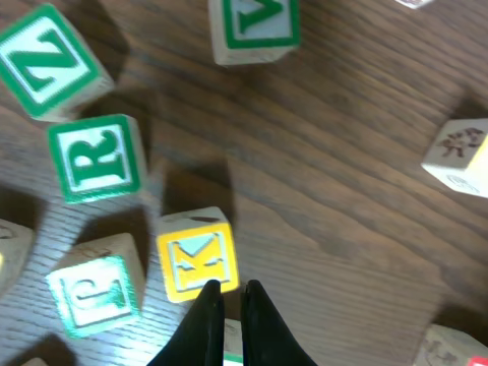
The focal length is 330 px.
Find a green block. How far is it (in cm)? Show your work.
Pixel: (96, 143)
Edges: (91, 119), (105, 197)
Span in pixels = √((105 − 91)² + (197 − 119)²) = 79 px
Physical span ≈ 2.9 cm
Distance from the camera = focal length × physical span ÷ span in pixels = 330 × 2.9 ÷ 79 = 12.1 cm
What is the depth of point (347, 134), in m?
0.17
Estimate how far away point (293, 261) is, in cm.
17.6
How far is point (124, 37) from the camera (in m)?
0.15
